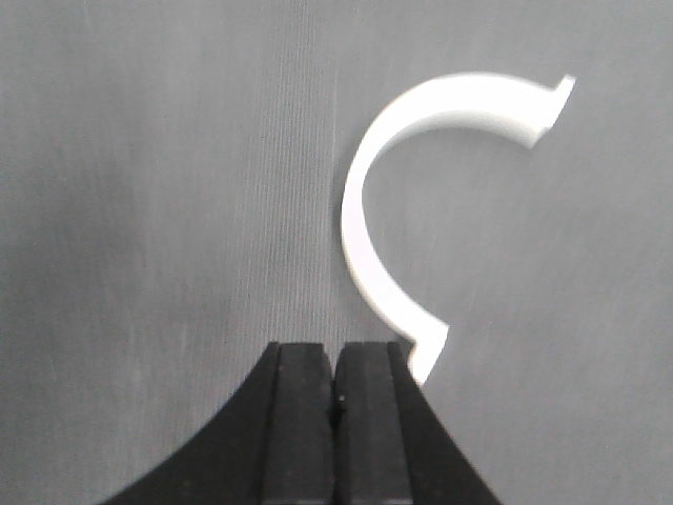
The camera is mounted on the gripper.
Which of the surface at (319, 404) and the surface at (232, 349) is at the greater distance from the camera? the surface at (232, 349)
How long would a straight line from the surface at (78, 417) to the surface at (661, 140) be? 36.9cm
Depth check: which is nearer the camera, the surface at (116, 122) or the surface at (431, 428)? the surface at (431, 428)
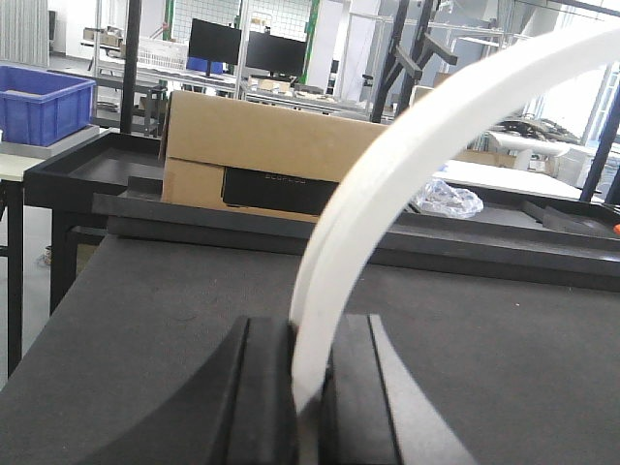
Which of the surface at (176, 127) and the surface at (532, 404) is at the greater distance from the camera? the surface at (176, 127)
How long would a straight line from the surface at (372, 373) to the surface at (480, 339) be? 78.8cm
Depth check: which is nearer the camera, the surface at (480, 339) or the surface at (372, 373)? the surface at (372, 373)
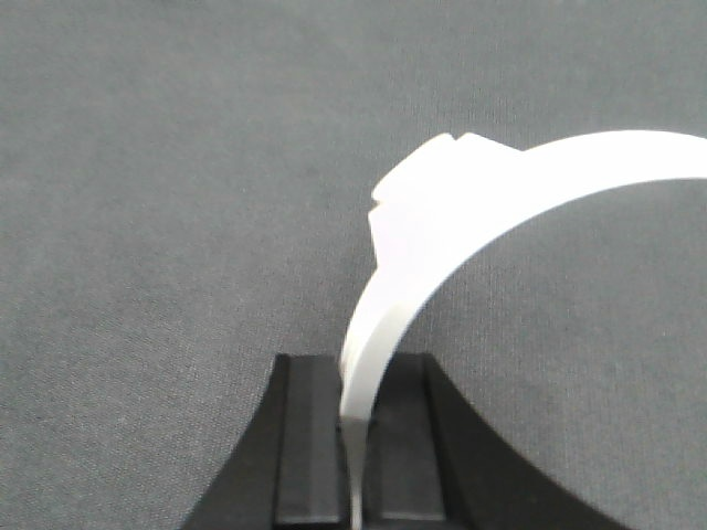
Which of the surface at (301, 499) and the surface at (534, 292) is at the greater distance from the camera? the surface at (534, 292)
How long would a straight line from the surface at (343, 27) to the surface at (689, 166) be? 39.4cm
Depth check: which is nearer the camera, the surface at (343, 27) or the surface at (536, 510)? the surface at (536, 510)
